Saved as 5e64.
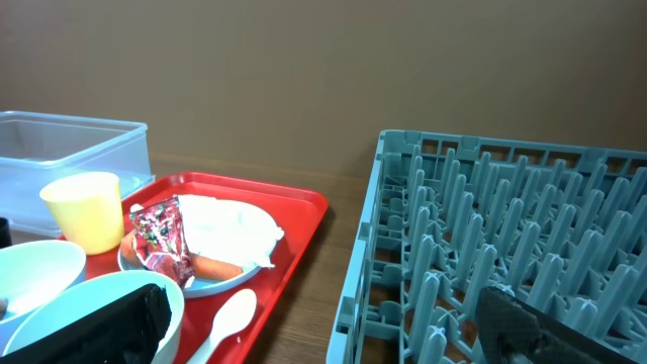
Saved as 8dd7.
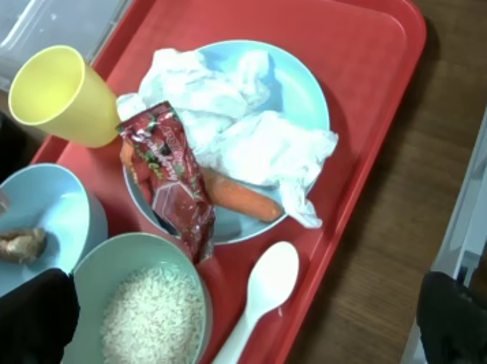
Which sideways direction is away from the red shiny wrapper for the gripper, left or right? right
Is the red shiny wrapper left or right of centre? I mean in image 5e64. left
